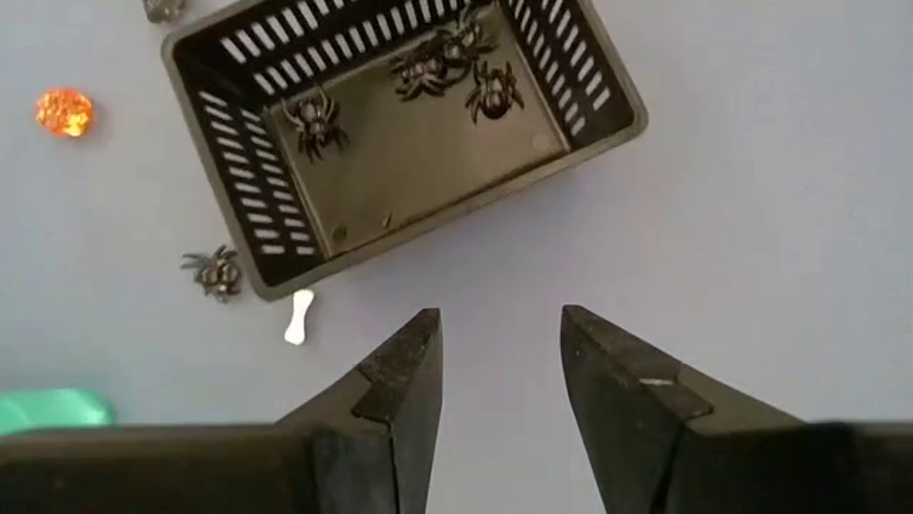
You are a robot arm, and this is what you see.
**In an image editor, if I drag the gripper horizontally until it overlaps the white bone located at column 297, row 317, which direction, left or right, do I drag?**
left

**Would someone who claims the spider located at column 214, row 271 lies left of the image centre be mistaken?**
no

**If the orange trinket located at column 64, row 110 were stacked directly on top of the white bone located at column 297, row 317, which way would the orange trinket located at column 64, row 110 have to shift sideways in the image: right or left?**
right

**Suppose this picture is shown in an ordinary, unmirrored preview. Does the spider located at column 214, row 271 appear on the left or right side of the orange trinket located at column 64, row 110?**
right

